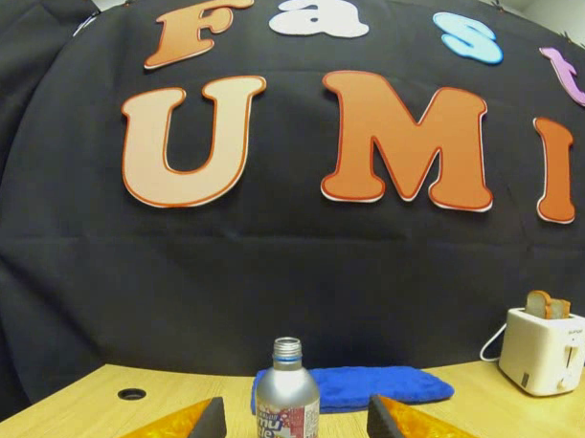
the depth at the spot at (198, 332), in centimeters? 52.3
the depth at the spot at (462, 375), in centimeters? 46.0
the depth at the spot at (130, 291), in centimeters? 52.5
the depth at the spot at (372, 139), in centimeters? 56.0
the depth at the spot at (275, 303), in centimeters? 53.0
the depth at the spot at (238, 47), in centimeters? 57.6
